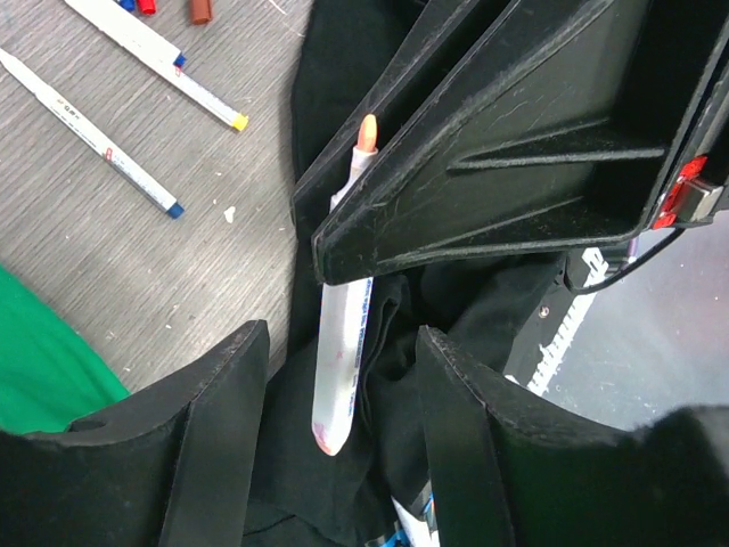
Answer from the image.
fingertips to the pen at (50, 99)	0.24 meters
